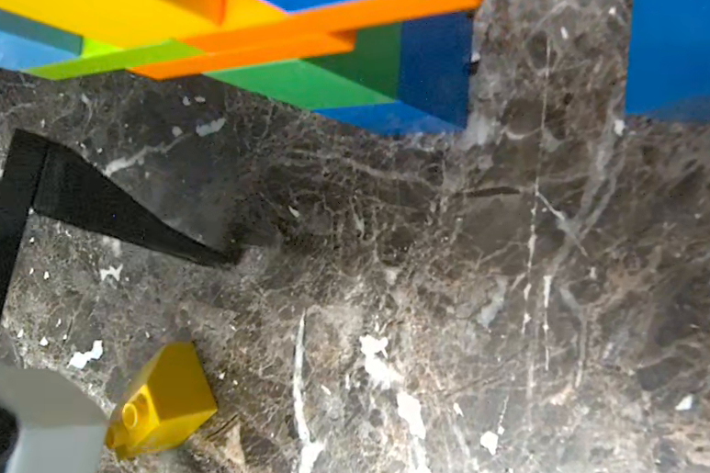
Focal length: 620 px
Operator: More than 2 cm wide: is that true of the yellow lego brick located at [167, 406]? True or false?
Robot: true
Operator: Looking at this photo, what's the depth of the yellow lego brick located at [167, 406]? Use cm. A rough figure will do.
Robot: 25 cm
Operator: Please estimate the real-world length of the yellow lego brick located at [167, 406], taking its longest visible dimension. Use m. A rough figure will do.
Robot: 0.05 m
